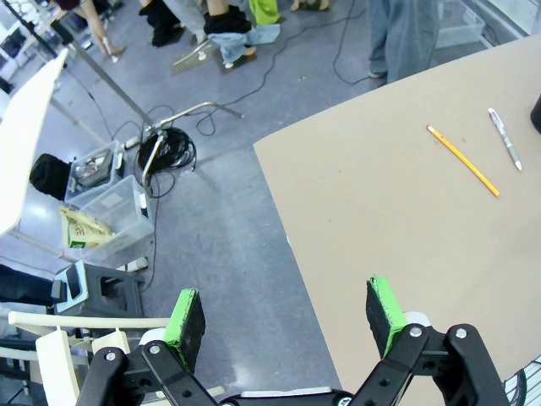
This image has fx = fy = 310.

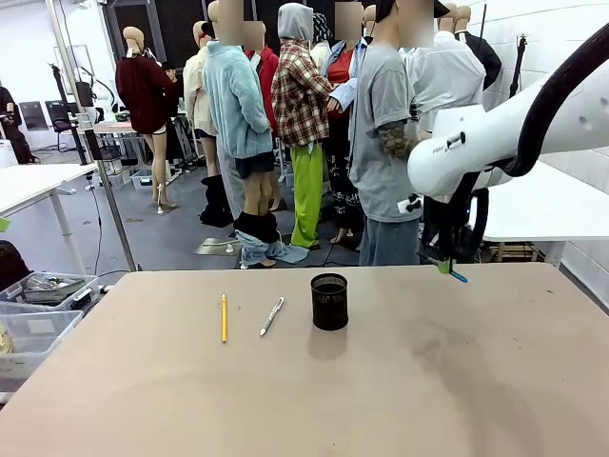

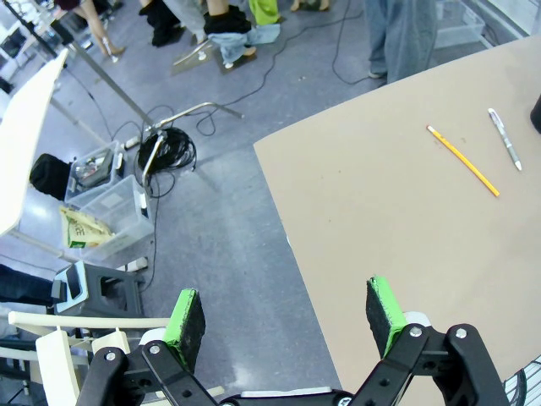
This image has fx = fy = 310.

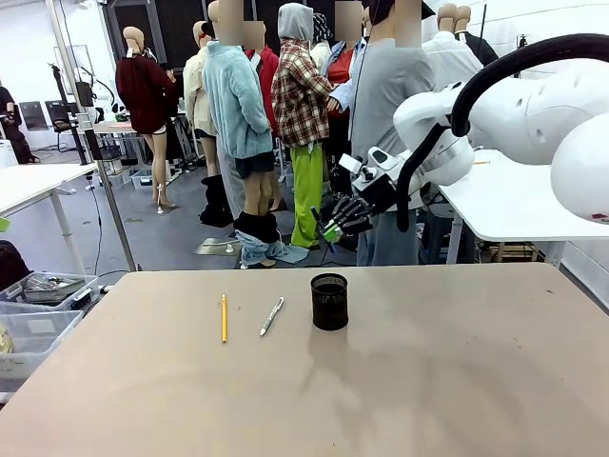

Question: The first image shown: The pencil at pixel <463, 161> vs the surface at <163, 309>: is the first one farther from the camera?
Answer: nope

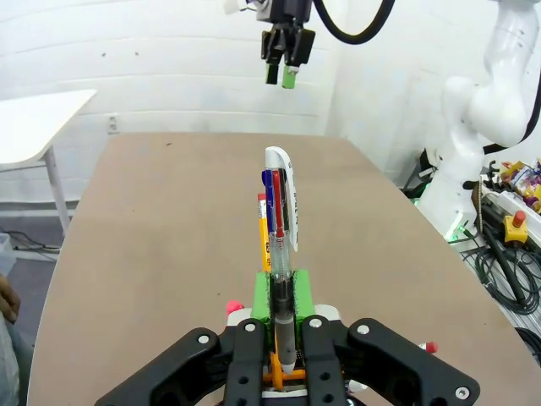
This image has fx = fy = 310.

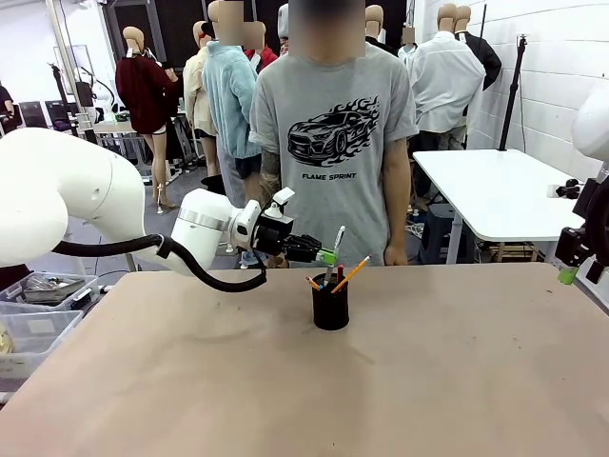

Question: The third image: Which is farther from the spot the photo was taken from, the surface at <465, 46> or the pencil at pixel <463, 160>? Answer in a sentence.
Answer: Of the surface at <465, 46> and the pencil at pixel <463, 160>, the camera is farther from the surface at <465, 46>.

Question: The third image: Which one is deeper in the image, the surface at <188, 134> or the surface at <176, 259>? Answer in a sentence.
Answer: From the camera's viewpoint, the farther of the surface at <176, 259> and the surface at <188, 134> is the surface at <188, 134>.

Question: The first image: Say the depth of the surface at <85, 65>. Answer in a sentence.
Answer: The scene depth at the surface at <85, 65> is 3.18 metres.

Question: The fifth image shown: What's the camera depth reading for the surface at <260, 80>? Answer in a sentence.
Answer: The estimated depth of the surface at <260, 80> from the camera is 1.54 metres.

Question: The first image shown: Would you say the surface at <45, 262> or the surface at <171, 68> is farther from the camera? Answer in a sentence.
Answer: Between the surface at <45, 262> and the surface at <171, 68>, the greater distance from the camera belongs to the surface at <171, 68>.

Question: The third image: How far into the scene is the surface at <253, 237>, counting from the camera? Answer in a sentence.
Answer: From where the picture was taken, the surface at <253, 237> is about 1.55 metres away.

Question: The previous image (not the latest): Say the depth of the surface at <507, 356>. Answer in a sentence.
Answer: Relative to the camera, the surface at <507, 356> sits at a depth of 0.28 metres.

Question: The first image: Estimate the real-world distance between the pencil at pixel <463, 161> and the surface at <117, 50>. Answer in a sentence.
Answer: The estimated distance from the surface at <117, 50> to the pencil at pixel <463, 161> is 3.51 metres.

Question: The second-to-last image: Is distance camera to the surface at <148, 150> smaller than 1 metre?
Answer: yep

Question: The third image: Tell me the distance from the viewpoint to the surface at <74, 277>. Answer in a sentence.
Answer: Along the camera's viewing axis, the surface at <74, 277> is 1.21 metres out.

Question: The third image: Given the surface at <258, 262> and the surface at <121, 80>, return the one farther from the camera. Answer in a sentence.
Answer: For the surface at <258, 262> versus the surface at <121, 80>, the deeper object is the surface at <121, 80>.

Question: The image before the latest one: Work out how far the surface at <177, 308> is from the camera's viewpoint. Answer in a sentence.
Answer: The distance between the camera and the surface at <177, 308> comes out to 0.30 metres.

